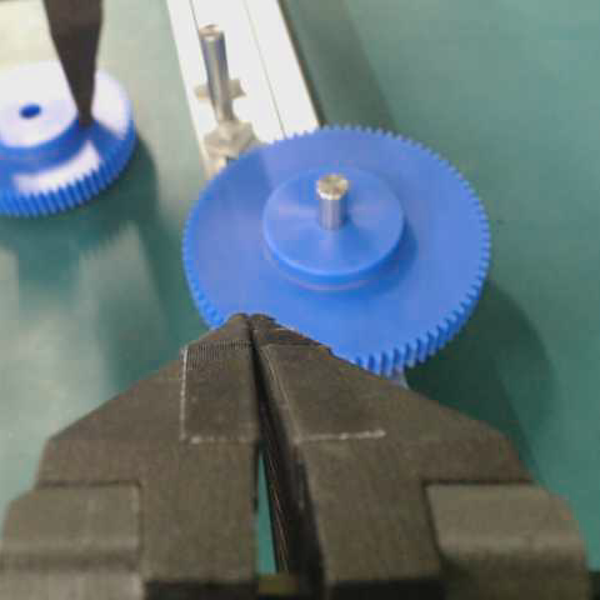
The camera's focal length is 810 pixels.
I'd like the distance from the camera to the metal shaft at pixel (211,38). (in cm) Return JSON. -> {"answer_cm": 35.9}
